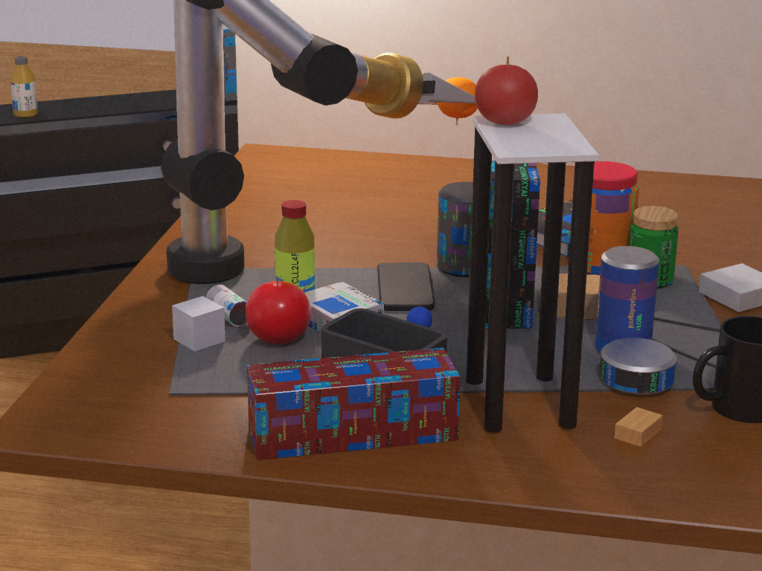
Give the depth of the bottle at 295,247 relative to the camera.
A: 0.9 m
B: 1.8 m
B
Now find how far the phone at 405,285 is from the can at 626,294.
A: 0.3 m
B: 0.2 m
A
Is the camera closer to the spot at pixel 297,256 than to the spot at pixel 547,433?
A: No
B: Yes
A
